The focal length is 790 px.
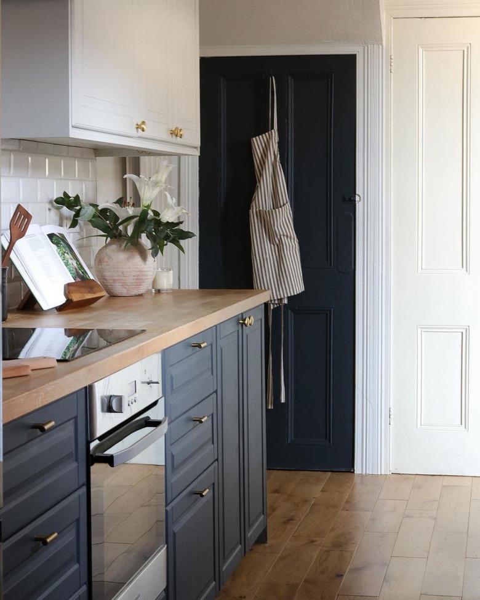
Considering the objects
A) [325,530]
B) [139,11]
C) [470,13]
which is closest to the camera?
[139,11]

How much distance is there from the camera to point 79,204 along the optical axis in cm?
275

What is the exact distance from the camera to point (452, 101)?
3.88 m

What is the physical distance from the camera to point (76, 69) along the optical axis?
7.27ft

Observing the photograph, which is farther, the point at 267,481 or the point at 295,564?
the point at 267,481

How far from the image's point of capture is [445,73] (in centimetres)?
388

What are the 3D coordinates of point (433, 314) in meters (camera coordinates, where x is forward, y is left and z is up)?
(3.96, -0.97, -0.07)

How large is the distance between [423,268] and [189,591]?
89.8 inches

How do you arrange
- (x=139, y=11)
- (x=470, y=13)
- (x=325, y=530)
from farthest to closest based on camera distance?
(x=470, y=13), (x=325, y=530), (x=139, y=11)

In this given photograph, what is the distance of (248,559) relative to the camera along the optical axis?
115 inches

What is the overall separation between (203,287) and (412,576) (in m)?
1.86

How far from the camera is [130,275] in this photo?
2.83m

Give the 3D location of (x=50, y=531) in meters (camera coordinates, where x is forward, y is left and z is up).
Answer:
(1.39, 0.33, -0.41)

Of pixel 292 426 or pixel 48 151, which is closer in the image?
pixel 48 151

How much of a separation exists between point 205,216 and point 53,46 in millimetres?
1911

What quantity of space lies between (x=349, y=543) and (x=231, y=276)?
153 centimetres

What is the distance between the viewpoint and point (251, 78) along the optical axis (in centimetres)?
393

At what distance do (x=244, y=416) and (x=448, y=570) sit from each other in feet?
3.00

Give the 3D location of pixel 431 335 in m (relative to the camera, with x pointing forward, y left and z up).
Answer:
(3.98, -0.96, -0.18)

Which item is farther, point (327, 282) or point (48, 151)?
point (327, 282)

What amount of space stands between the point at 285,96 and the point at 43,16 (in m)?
1.88

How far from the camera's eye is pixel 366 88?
3.84 meters

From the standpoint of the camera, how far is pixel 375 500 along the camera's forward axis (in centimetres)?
359
